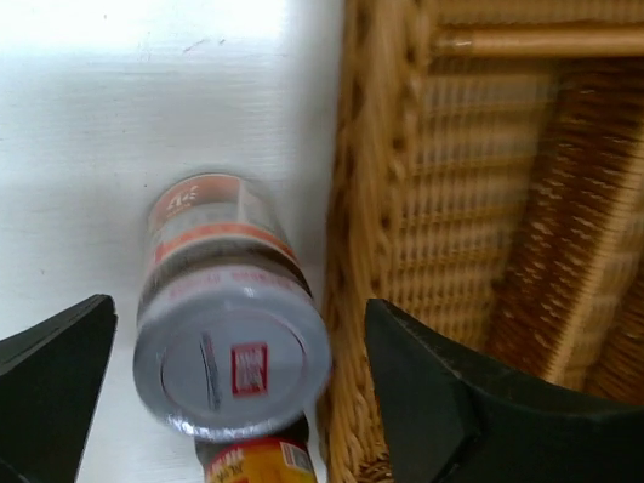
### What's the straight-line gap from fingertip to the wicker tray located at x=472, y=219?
14.7 cm

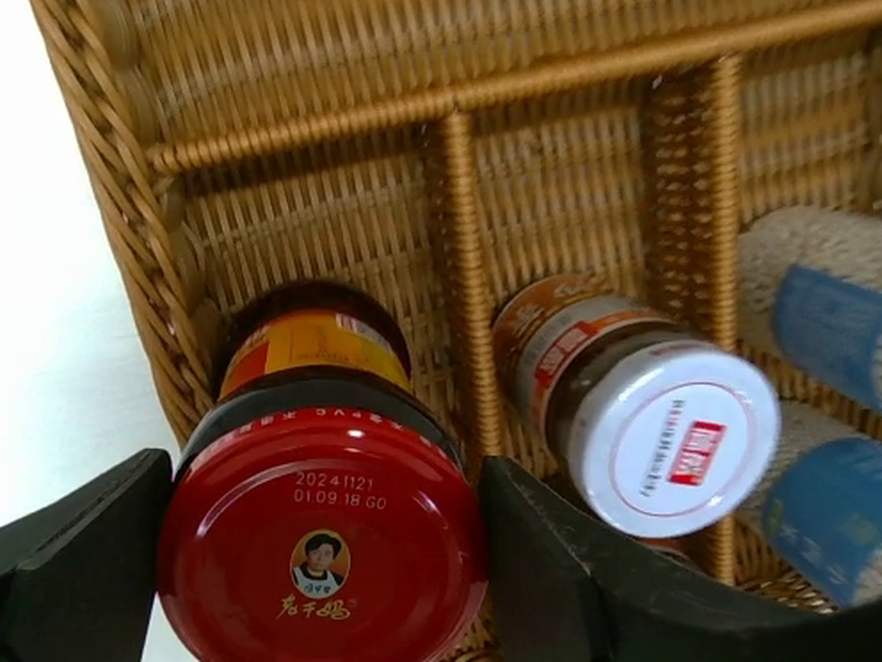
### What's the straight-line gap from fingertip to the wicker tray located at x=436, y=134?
11.8 cm

